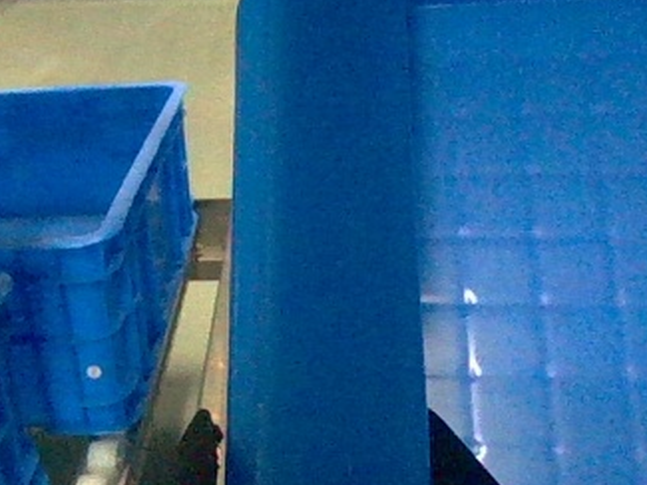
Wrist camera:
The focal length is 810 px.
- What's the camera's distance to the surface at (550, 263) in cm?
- 25.2 cm
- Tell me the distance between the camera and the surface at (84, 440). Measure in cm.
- 59.4 cm
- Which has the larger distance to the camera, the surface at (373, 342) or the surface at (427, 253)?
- The surface at (427, 253)
